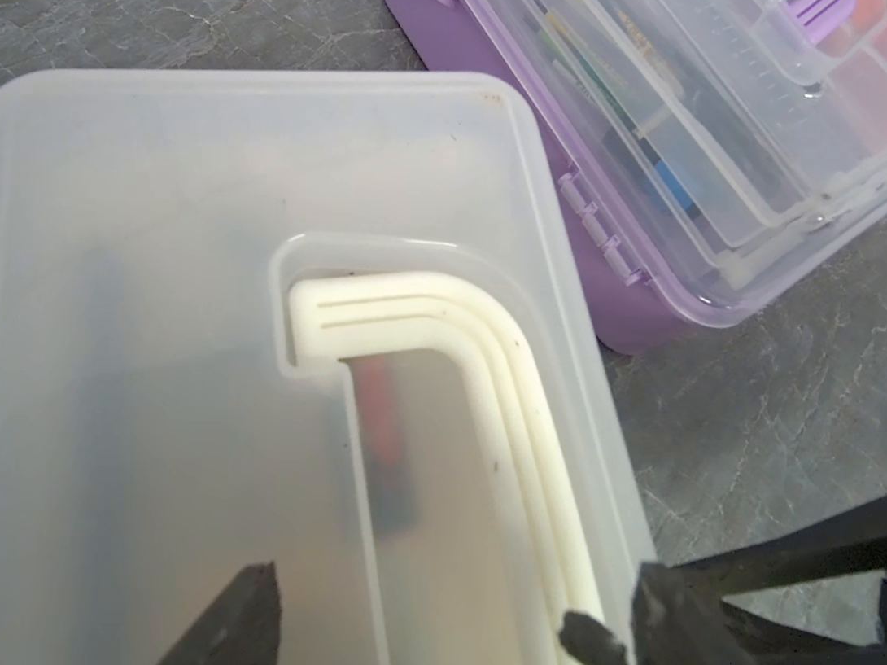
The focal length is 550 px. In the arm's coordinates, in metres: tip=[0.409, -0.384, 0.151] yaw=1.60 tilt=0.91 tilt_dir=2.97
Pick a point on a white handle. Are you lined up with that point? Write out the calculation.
White handle: at (398, 314)
Where the gripper would land, going straight down: (358, 570)
Error right in the picture ≈ -0.007 m, after correcting for the viewing angle (in raw pixels, the point is right of the landing spot)
Error up in the picture ≈ 0.053 m
Picture right, in the arm's axes = (cos(yaw), sin(yaw)) = (cos(1.60), sin(1.60)) = (-0.029, 1.000)
Picture up, in the arm's axes = (-sin(yaw), cos(yaw)) = (-1.000, -0.029)
Move = error right · picture right + error up · picture up = -0.007 · (-0.029, 1.000) + 0.053 · (-1.000, -0.029) = (-0.053, -0.009) m
Goal = tip + move = (0.409, -0.384) + (-0.053, -0.009) = (0.356, -0.393) m
Distance to move = √((-0.053)² + (-0.009)²) = 0.054 m
Lined up (within 0.02 m)? 0.054 ≥ 0.02, so no
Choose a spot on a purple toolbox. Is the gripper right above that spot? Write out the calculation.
Purple toolbox: at (669, 60)
Where the gripper would land, going straight down: (358, 570)
Error right in the picture ≈ 0.094 m
Error up in the picture ≈ 0.161 m
Picture right, in the arm's axes = (cos(yaw), sin(yaw)) = (cos(1.60), sin(1.60)) = (-0.029, 1.000)
Picture up, in the arm's axes = (-sin(yaw), cos(yaw)) = (-1.000, -0.029)
Move = error right · picture right + error up · picture up = 0.094 · (-0.029, 1.000) + 0.161 · (-1.000, -0.029) = (-0.164, 0.089) m
Goal = tip + move = (0.409, -0.384) + (-0.164, 0.089) = (0.245, -0.295) m
Distance to move = √((-0.164)² + 0.089²) = 0.187 m
Lined up (within 0.02 m)? 0.187 ≥ 0.02, so no
